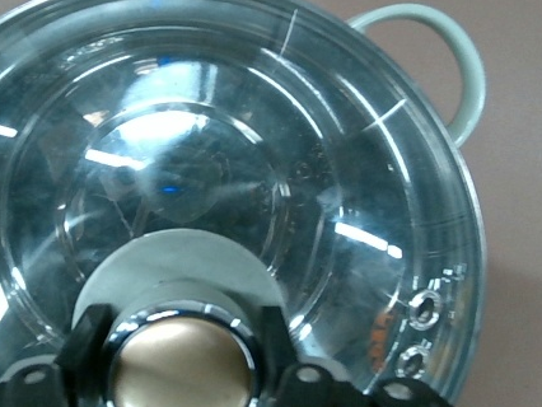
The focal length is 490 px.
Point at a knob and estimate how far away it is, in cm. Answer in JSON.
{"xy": [181, 382], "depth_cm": 12.9}
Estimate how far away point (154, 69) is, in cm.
18.8
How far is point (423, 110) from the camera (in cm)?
18.1
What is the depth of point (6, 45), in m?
0.17
